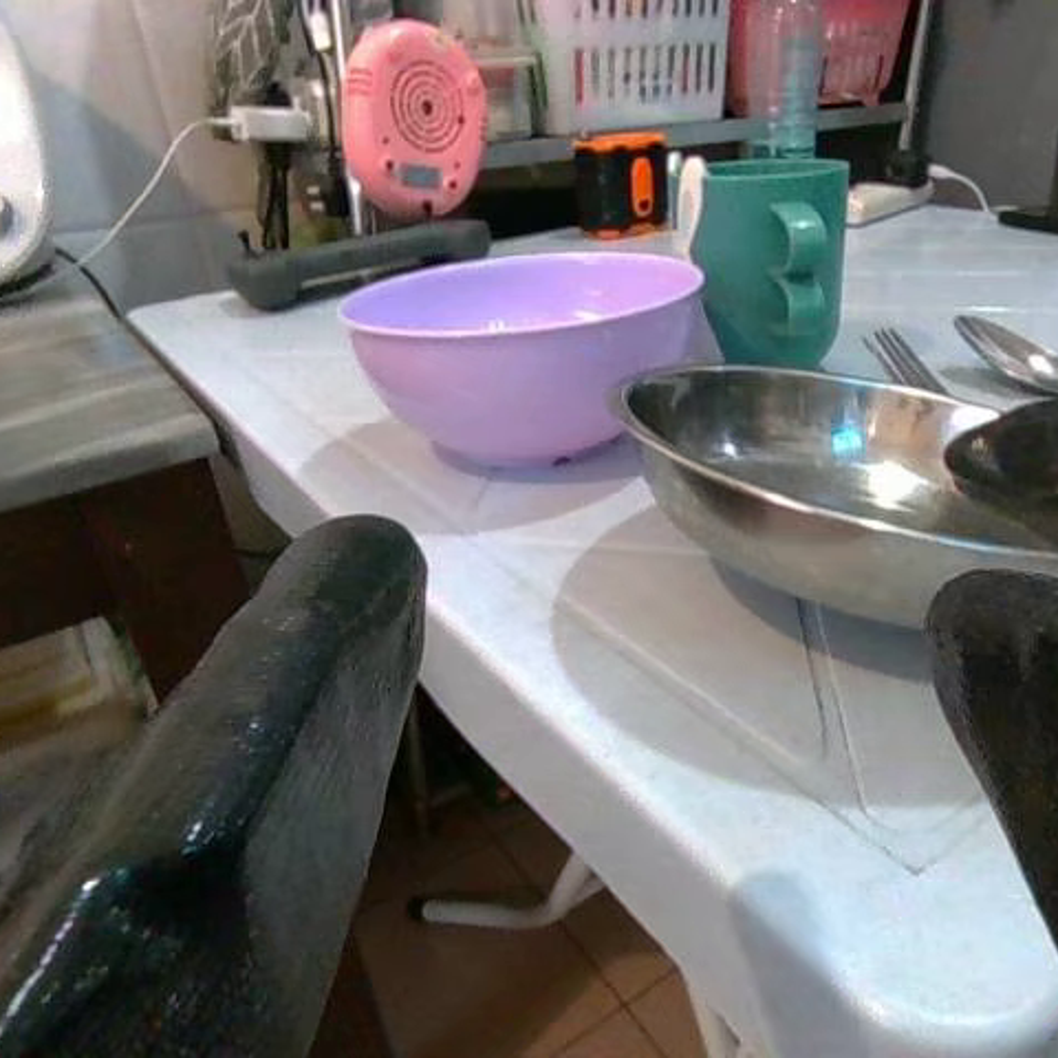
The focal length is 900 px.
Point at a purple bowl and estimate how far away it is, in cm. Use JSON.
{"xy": [499, 353], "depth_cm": 30.3}
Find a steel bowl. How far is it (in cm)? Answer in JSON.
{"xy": [807, 479], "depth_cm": 30.6}
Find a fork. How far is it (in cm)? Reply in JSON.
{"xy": [891, 351], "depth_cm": 43.9}
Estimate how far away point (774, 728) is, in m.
0.208
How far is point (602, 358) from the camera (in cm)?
31.4
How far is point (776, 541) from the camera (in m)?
0.202
